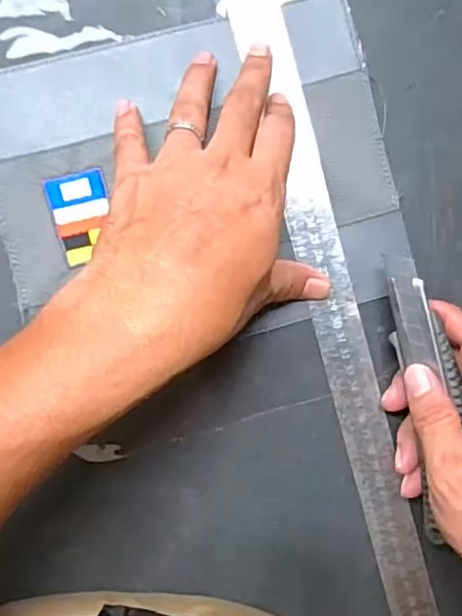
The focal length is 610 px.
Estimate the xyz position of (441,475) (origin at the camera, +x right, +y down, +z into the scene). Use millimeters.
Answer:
(103, 82, 287)

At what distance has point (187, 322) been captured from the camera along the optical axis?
0.834ft

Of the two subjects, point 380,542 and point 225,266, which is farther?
point 380,542

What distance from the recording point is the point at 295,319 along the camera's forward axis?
0.357 meters

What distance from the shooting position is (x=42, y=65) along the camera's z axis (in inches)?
13.89

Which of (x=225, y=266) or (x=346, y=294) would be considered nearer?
(x=225, y=266)

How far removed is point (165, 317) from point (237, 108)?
0.407 ft

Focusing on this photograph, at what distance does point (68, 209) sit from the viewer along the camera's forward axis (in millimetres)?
352

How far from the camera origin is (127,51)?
354 mm

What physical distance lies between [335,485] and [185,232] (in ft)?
0.606

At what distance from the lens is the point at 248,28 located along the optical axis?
0.352 metres

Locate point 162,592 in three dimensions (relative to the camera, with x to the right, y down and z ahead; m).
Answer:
(-0.040, 0.169, 0.361)

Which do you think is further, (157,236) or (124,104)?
(124,104)

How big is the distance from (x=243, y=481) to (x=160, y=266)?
162mm

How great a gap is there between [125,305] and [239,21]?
0.641ft

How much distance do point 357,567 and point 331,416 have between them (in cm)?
9.5

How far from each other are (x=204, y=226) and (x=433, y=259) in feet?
0.503

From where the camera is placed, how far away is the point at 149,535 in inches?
14.24

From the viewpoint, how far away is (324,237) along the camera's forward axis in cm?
35.5

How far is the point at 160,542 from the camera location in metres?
0.362

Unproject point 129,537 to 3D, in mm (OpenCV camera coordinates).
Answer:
(-58, 135, 361)
